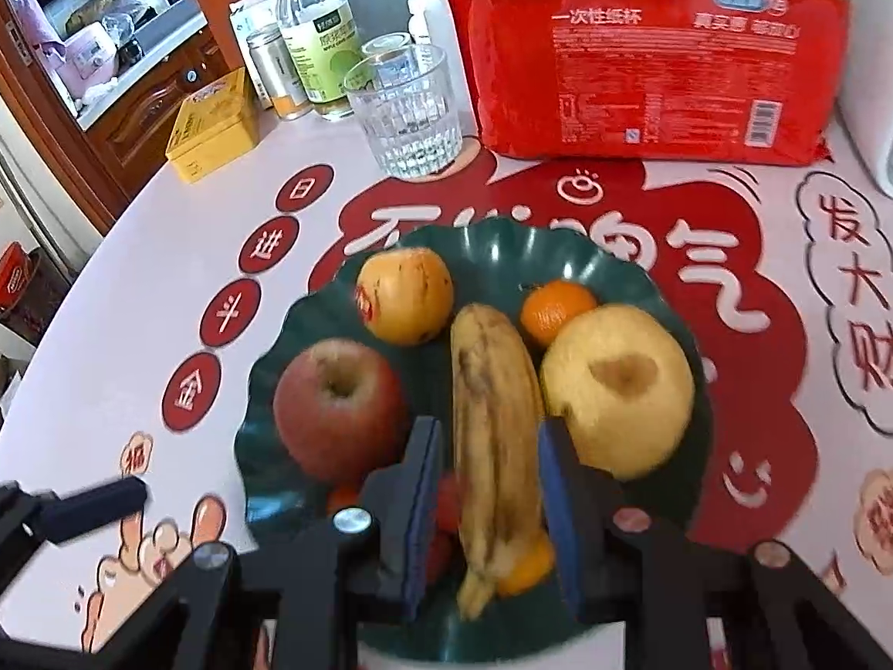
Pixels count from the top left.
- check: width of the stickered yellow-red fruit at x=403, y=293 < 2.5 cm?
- No.
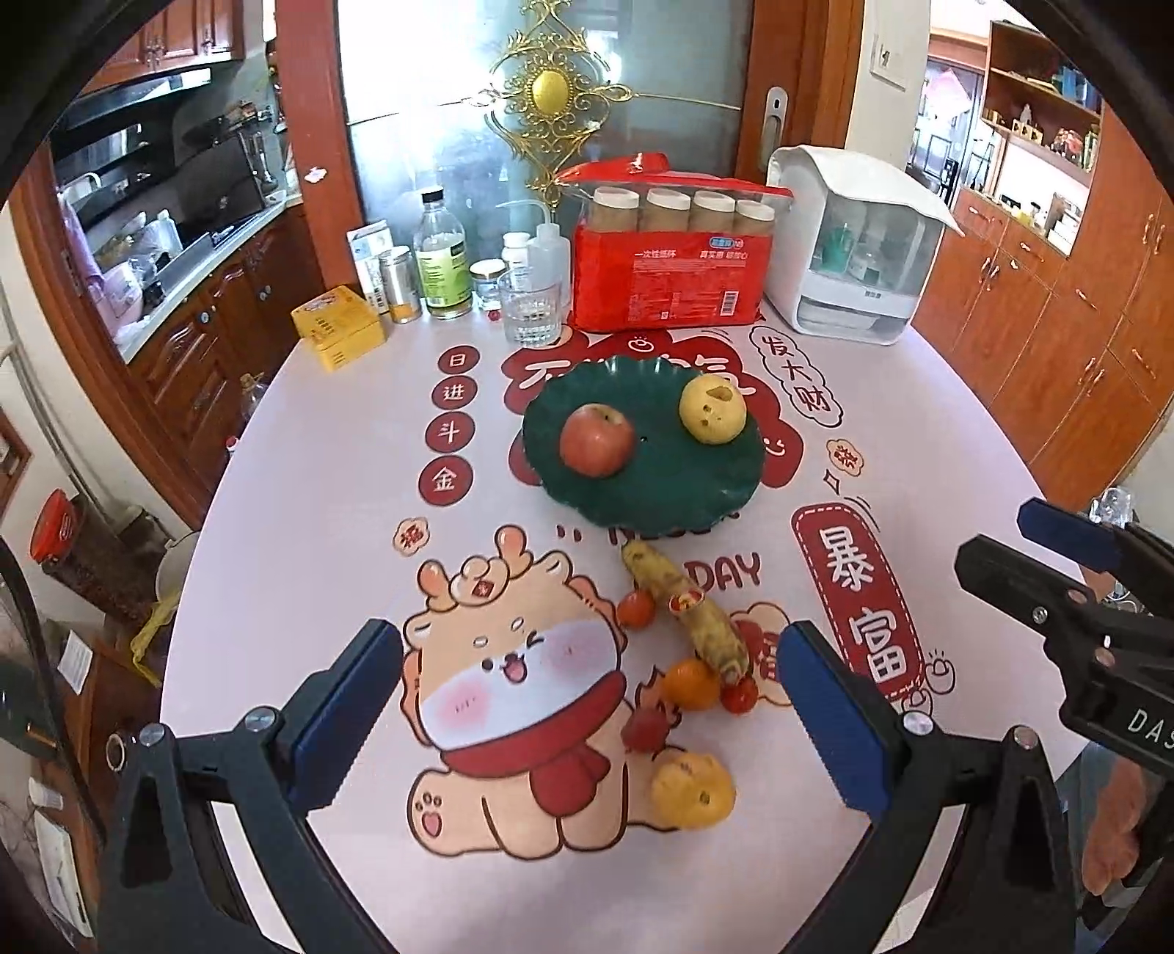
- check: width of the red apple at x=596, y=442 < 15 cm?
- Yes.
